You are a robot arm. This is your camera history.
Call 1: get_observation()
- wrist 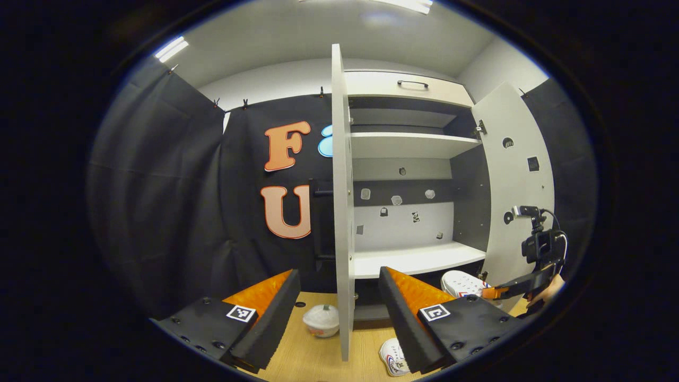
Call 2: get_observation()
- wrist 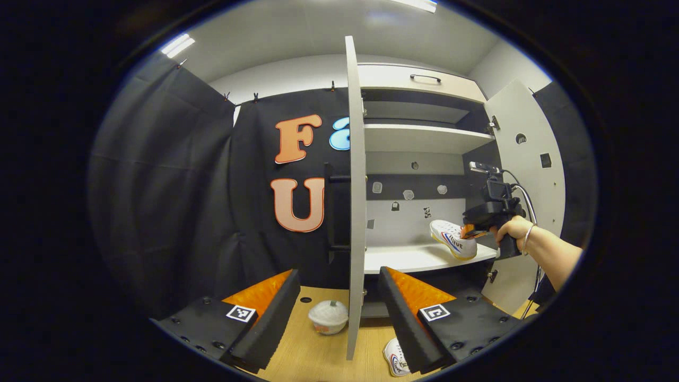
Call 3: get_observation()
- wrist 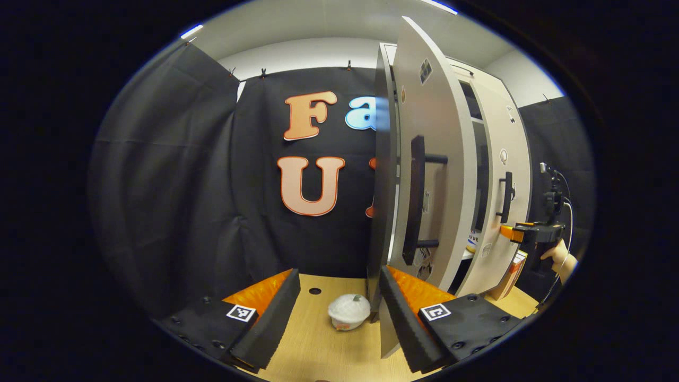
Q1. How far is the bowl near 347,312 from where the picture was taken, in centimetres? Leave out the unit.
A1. 39.8

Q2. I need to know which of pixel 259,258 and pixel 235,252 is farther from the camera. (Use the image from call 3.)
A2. pixel 259,258

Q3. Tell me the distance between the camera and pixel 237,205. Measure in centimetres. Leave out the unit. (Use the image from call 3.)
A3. 73.3

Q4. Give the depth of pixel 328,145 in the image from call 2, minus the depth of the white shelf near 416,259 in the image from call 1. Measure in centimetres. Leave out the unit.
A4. 38.0

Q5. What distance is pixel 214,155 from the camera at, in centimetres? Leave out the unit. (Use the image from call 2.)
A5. 79.2

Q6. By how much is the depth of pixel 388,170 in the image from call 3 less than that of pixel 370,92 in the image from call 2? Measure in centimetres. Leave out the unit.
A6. 13.1

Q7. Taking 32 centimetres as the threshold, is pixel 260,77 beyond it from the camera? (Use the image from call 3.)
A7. yes

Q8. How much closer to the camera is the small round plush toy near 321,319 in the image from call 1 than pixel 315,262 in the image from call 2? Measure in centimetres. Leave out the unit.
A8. 41.5

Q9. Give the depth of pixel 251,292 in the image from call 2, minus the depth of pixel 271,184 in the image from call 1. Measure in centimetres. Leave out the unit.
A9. -79.4

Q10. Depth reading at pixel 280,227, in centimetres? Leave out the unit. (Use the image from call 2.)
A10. 88.9

